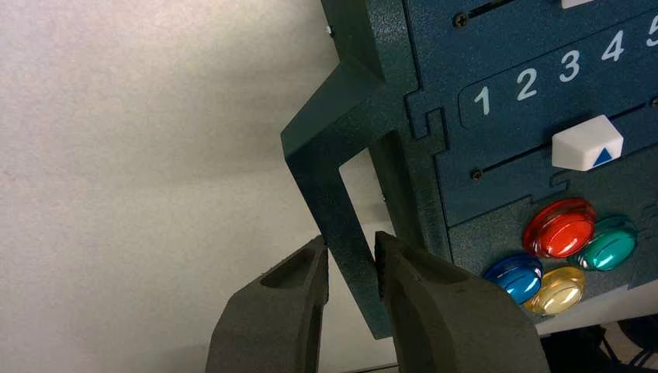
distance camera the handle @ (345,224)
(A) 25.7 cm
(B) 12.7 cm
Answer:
B
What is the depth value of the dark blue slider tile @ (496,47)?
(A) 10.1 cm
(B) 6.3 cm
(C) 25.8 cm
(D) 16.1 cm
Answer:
A
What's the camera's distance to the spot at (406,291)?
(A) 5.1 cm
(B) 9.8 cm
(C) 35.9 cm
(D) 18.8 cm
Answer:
B
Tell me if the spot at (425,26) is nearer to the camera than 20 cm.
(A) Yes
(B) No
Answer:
A
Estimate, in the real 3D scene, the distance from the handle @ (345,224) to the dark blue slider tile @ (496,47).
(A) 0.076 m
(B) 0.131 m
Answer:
A
